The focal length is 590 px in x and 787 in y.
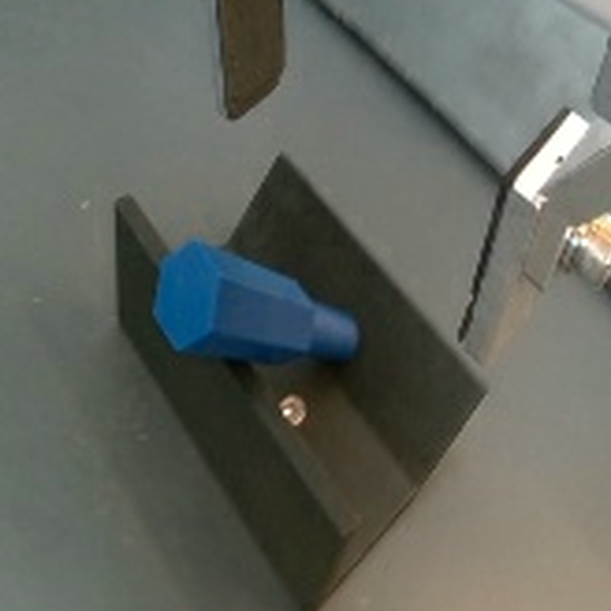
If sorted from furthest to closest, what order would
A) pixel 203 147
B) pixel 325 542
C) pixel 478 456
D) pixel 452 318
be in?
pixel 203 147
pixel 452 318
pixel 478 456
pixel 325 542

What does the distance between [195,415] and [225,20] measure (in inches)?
4.54

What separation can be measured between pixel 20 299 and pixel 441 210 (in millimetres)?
219

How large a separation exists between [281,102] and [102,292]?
0.503 feet

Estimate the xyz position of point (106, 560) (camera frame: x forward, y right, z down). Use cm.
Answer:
(19.2, -6.5, 6.3)

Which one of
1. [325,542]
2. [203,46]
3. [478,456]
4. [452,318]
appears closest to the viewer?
[325,542]

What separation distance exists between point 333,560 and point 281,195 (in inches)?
5.19

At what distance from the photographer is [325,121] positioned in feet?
1.160

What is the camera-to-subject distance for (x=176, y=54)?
355mm

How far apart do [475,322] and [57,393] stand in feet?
0.539

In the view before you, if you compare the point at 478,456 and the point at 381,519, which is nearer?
the point at 381,519

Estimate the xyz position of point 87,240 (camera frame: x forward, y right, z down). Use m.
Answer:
(0.263, -0.097, -0.022)

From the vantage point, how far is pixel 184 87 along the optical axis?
0.340m

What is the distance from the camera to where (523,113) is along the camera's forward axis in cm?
35.5

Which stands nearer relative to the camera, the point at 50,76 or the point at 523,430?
the point at 523,430

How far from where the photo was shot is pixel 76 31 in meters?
0.344

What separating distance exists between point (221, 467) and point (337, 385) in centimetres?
5.7

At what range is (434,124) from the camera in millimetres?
380

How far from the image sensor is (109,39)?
34.8 centimetres

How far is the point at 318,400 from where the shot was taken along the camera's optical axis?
23.6 cm

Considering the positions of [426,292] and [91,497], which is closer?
[91,497]

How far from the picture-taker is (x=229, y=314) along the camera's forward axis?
15.7cm

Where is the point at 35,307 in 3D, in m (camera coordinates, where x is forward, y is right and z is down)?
(0.238, -0.109, 0.001)
